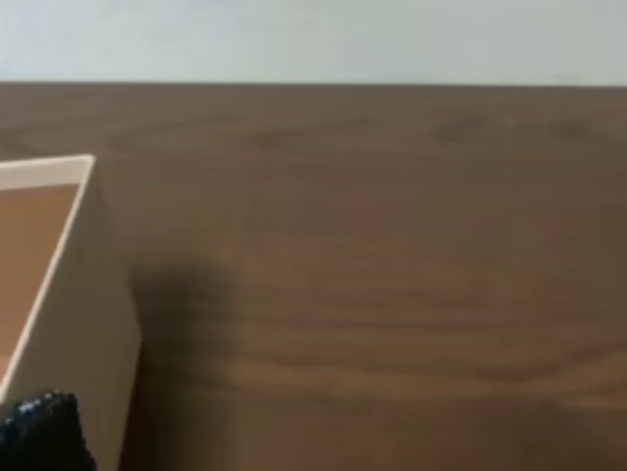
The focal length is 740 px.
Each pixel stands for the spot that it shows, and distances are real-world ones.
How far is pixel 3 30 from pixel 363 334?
1.462 feet

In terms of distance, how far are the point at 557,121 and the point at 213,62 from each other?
0.932ft

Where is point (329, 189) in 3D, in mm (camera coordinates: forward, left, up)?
(476, -12, 30)

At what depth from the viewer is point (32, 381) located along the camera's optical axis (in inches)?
9.00

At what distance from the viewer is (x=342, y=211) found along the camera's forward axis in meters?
0.452

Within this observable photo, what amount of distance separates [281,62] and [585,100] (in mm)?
247

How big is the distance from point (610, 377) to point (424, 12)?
1.119ft

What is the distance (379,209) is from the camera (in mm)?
451

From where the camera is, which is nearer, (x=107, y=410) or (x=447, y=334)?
(x=107, y=410)

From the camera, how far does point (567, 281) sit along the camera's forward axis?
0.378 m

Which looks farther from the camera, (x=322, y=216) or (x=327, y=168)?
(x=327, y=168)

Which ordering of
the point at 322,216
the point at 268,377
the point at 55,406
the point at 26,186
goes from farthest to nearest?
the point at 322,216
the point at 268,377
the point at 26,186
the point at 55,406

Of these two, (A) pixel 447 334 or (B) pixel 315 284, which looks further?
(B) pixel 315 284

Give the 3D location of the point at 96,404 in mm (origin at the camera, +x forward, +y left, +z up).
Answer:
(291, 79, -62)

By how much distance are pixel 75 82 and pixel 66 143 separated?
0.116m

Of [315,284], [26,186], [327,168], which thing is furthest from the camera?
[327,168]

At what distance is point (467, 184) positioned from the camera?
18.37 inches

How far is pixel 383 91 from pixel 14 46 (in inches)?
12.24

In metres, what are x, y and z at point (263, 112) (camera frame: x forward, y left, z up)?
(0.576, 0.036, 0.096)

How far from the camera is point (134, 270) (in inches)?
16.65

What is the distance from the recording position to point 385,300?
0.381 metres

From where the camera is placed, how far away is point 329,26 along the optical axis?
580 mm

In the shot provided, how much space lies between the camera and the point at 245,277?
1.337ft
